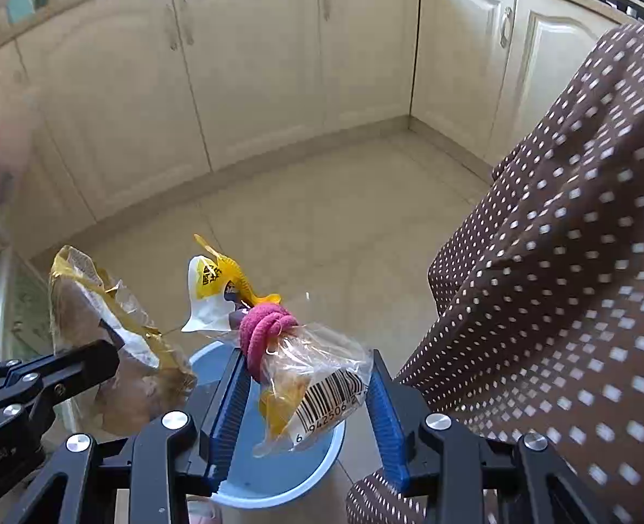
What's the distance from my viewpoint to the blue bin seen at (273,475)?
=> I'd say 49.1 cm.
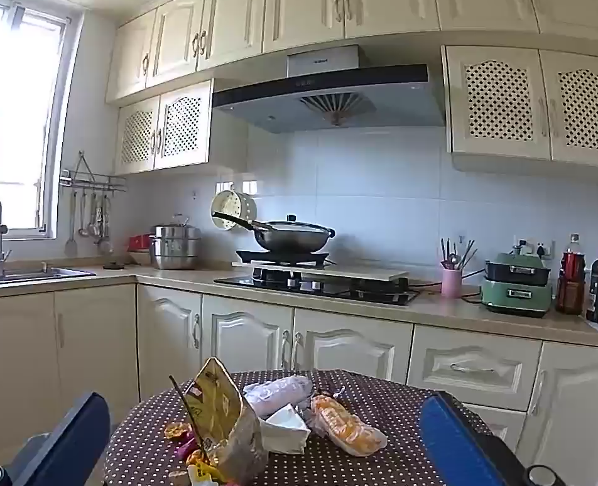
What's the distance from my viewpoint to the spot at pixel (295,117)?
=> I'd say 169.2 cm.
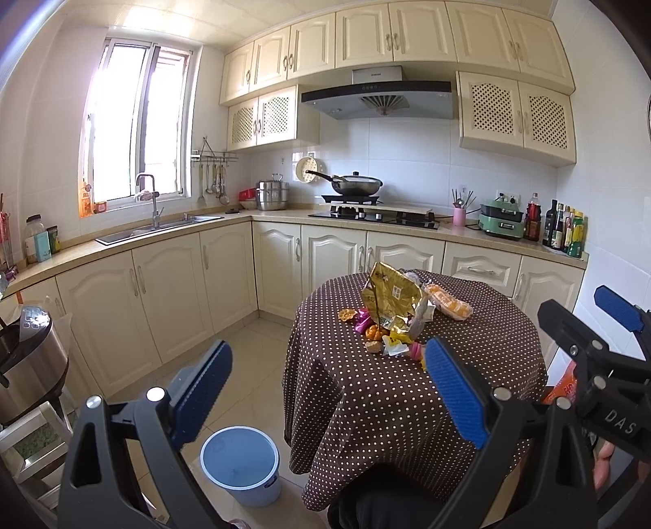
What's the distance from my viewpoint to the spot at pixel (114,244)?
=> I'd say 83.3 cm.
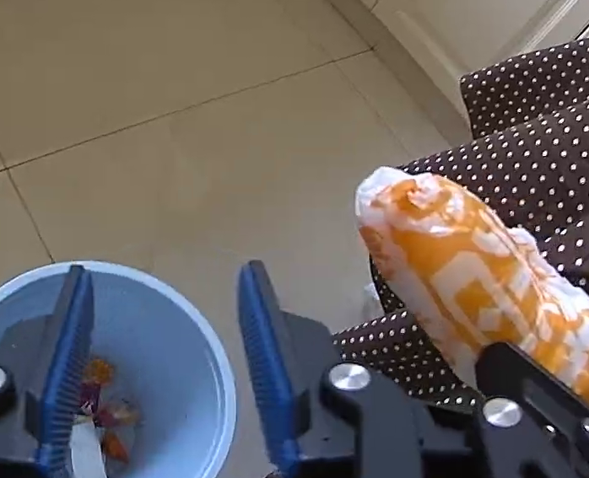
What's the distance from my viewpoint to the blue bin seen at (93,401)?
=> I'd say 57.1 cm.
